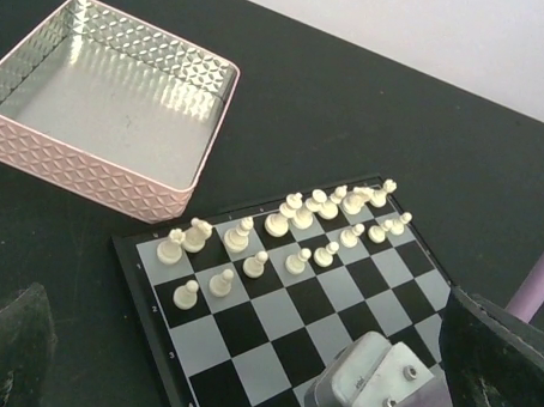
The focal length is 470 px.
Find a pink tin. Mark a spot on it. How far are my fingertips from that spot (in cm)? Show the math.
Where the fingertips would meet: pixel (249, 318), depth ≈ 9.6 cm
Pink tin: pixel (89, 165), depth ≈ 33.3 cm
Ahead = object depth − fingertip depth = 33.3 − 9.6 = 23.7 cm
Right of the fingertips ≈ -11.2 cm
Down from the fingertips ≈ -2.7 cm
Straight-line distance = √(ahead² + right² + down²) = √(23.7² + (-11.2)² + (-2.7)²) = 26.4 cm
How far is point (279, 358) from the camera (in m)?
0.32
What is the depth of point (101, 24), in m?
0.45
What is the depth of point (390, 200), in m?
0.46
